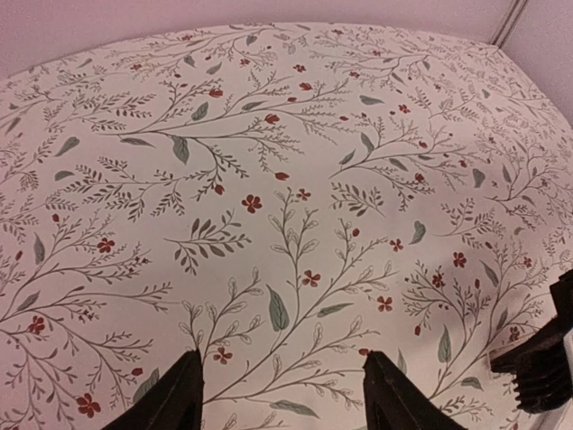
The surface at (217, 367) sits 190 millimeters from the camera.
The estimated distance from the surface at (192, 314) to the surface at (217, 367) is 41 millimeters.
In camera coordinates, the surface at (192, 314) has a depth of 205 millimeters.
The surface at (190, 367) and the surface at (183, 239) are 161 millimeters apart.
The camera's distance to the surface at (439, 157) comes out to 318 millimeters.
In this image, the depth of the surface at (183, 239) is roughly 232 millimeters.
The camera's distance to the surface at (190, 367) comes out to 82 millimeters.
